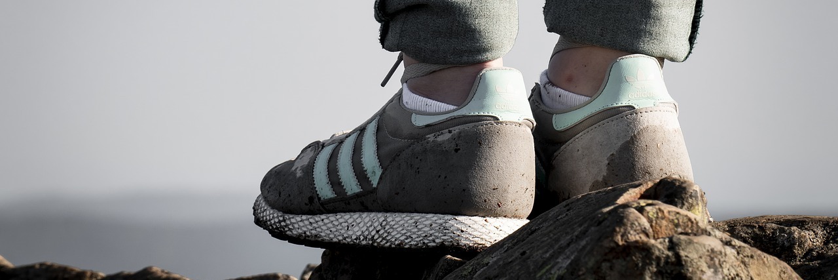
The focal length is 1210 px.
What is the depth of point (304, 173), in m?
1.188
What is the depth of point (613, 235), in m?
0.740
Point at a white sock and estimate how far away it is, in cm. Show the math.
Position in the image: (422, 102)
Endpoints: (401, 96), (455, 108)
Size in the image = sqrt((455 - 401)**2 + (108 - 96)**2) = 55 px
Actual size ~ 5.1 cm
Depth = focal length * actual size / size in the image = 1210 * 5.1 / 55 = 112.2 cm
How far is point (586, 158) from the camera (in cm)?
109.3
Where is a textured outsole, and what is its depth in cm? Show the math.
Position in the image: (386, 231)
Endpoints: (256, 223), (524, 223)
Size in the image = 524 - 256 = 268 px
Actual size ~ 23.7 cm
Depth = focal length * actual size / size in the image = 1210 * 23.7 / 268 = 107.0 cm
